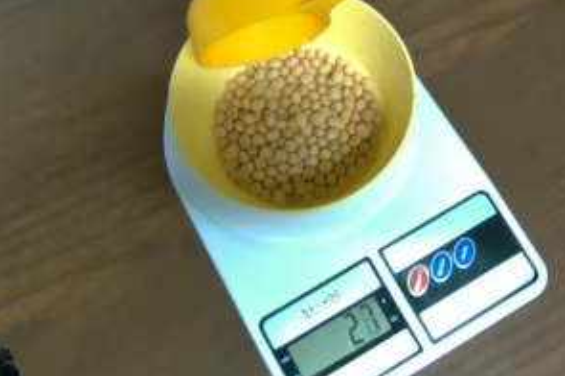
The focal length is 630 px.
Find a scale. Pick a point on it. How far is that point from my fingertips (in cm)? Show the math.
Where the fingertips would meet: at (299, 365), depth: about 9.5 cm
Scale: at (370, 281), depth: about 32.8 cm
Forward = object depth - fingertip depth = 32.8 - 9.5 = 23.3 cm
Right of the fingertips: about 3.5 cm
Down from the fingertips: about 3.8 cm
Distance = sqrt(forward^2 + right^2 + down^2) = sqrt(23.3^2 + 3.5^2 + 3.8^2) = 23.9 cm
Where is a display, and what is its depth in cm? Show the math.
Position in the image: (359, 327)
Edge pixels: (296, 364), (382, 312)
Apparent size = sqrt((382 - 296)^2 + (364 - 312)^2) = 100 px
Actual size: about 5.1 cm
Depth = focal length * actual size / apparent size = 630 * 5.1 / 100 = 32.1 cm
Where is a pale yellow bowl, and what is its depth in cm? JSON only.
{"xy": [362, 39], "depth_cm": 32.6}
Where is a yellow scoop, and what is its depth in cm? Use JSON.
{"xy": [259, 8], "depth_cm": 26.0}
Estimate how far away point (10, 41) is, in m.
0.420
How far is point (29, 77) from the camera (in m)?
0.409
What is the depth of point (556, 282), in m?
0.341
